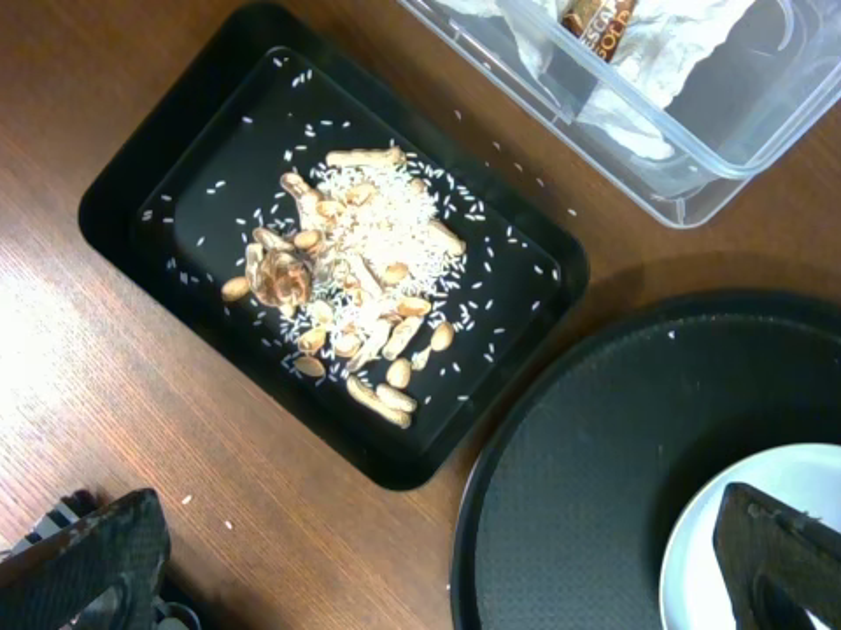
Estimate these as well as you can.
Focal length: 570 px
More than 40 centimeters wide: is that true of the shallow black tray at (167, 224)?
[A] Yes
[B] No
[B]
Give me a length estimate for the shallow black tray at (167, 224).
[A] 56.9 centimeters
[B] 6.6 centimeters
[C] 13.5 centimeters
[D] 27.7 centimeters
[D]
